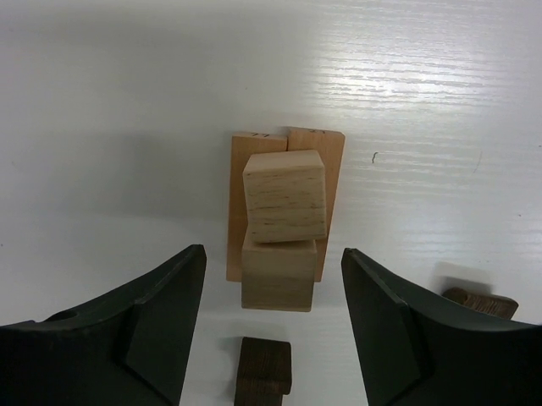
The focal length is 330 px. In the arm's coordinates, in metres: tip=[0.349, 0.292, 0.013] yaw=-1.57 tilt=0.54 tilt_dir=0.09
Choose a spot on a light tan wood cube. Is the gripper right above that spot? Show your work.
Light tan wood cube: pixel (284, 182)
Where the gripper would land: (270, 255)
Error right in the image ≈ 0.007 m
Error up in the image ≈ 0.038 m
Image right, in the arm's axes = (cos(yaw), sin(yaw)) = (cos(-1.57), sin(-1.57)) = (0.001, -1.000)
Image up, in the arm's axes = (-sin(yaw), cos(yaw)) = (1.000, 0.001)
Move = error right × image right + error up × image up = 0.007 × (0.001, -1.000) + 0.038 × (1.000, 0.001) = (0.038, -0.007) m
Target = tip + move = (0.349, 0.292) + (0.038, -0.007) = (0.387, 0.285) m
Length of the move = √(0.038² + (-0.007)²) = 0.039 m
Lined up (within 0.02 m)? 0.039 ≥ 0.02, so no
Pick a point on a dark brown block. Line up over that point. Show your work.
Dark brown block: pixel (494, 304)
Where the gripper would land: (270, 255)
Error right in the image ≈ 0.114 m
Error up in the image ≈ -0.034 m
Image right, in the arm's axes = (cos(yaw), sin(yaw)) = (cos(-1.57), sin(-1.57)) = (0.001, -1.000)
Image up, in the arm's axes = (-sin(yaw), cos(yaw)) = (1.000, 0.001)
Move = error right × image right + error up × image up = 0.114 × (0.001, -1.000) + (-0.034) × (1.000, 0.001) = (-0.034, -0.114) m
Target = tip + move = (0.349, 0.292) + (-0.034, -0.114) = (0.315, 0.178) m
Length of the move = √((-0.034)² + (-0.114)²) = 0.119 m
Lined up before moving (within 0.02 m)? 0.119 ≥ 0.02, so no
